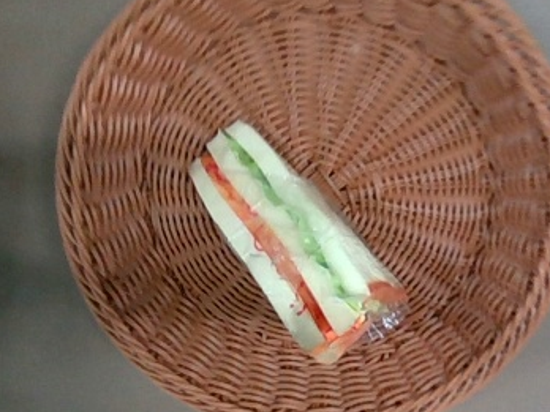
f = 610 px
Please, the length of the sandwich? [inches] Return JSON.
=> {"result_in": 6.4}
Which one is farther, camera-wise: the sandwich or the round reddish-brown basket? Return JSON.
=> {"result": "round reddish-brown basket"}
More than 1 inch wide: is that true of the sandwich? Return JSON.
=> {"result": true}
